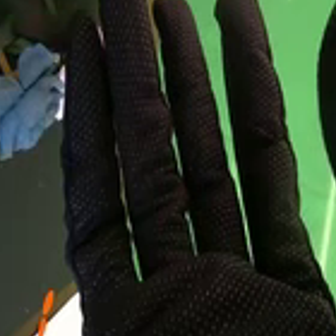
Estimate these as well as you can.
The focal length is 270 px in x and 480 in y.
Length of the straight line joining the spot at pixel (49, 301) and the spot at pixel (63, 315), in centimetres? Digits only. 4.2
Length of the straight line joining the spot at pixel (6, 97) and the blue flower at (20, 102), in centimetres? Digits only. 0.7
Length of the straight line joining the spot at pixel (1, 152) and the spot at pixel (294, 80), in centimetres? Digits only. 82.2
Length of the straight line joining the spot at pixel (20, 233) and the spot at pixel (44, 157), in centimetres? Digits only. 3.9
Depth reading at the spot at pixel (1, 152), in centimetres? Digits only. 16.2
